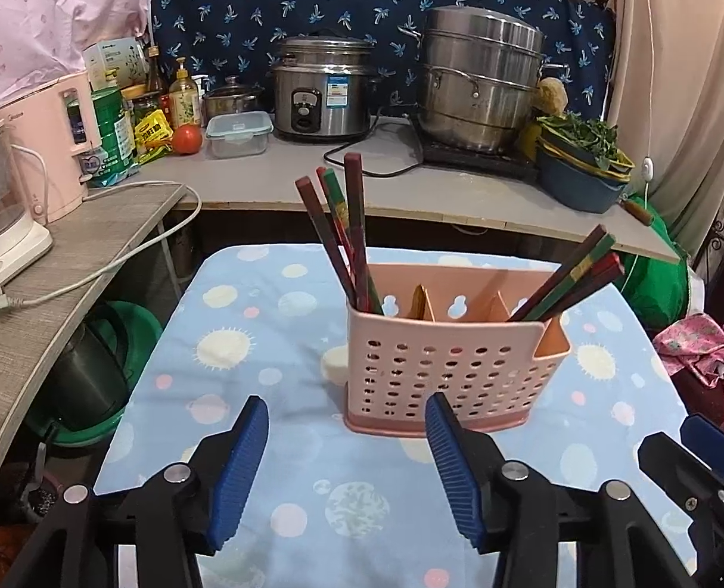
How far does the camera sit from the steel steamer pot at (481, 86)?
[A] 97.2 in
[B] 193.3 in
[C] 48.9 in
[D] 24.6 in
D
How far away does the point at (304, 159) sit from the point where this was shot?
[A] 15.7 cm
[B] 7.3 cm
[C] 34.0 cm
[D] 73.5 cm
D
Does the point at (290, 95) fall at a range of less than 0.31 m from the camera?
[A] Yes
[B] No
B
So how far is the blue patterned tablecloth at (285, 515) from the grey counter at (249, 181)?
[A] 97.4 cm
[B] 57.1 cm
B
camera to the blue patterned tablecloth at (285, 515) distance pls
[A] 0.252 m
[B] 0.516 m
A
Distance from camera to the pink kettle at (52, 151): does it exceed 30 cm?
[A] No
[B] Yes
B
